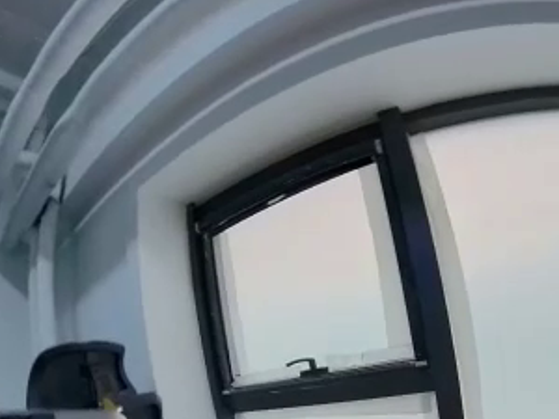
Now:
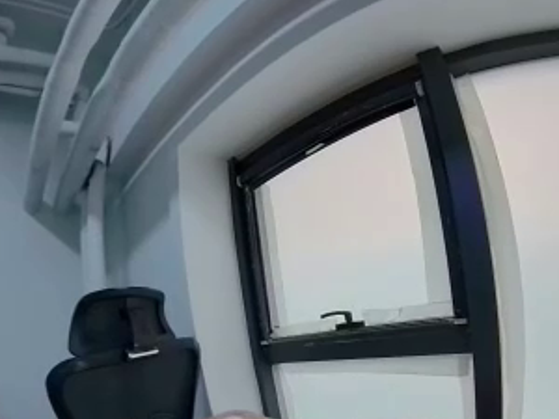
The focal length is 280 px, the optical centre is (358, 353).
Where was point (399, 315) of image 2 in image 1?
[362, 360]
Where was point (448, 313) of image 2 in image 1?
[408, 356]
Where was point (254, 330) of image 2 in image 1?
[215, 380]
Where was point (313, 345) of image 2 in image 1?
[278, 392]
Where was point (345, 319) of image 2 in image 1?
[309, 366]
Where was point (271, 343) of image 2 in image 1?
[233, 392]
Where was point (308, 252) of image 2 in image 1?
[269, 300]
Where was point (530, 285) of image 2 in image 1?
[481, 326]
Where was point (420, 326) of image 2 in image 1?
[382, 369]
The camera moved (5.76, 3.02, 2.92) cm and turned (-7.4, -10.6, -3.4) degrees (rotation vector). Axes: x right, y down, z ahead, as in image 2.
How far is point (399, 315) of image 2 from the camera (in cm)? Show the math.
Same point in image 1: (362, 360)
Lens distortion: small
Without the rotation = (362, 360) rotated by (7.4, 10.6, 3.4) degrees = (415, 325)
Parallax in x = 415 - 399 = 16 px
Pixels from centre = 415 - 358 = 57 px
Depth = (focal length * move right - pixels from centre * move ahead) / parallax = (280 * 5.76 - 57 * 2.92) / 16 = (1612.8 - 166.44) / 16 = 1446.36 / 16 = 90.4 cm
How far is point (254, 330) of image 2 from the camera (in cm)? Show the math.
Same point in image 1: (215, 380)
Lens distortion: too large to triangulate
Depth ≈ 110.7 cm
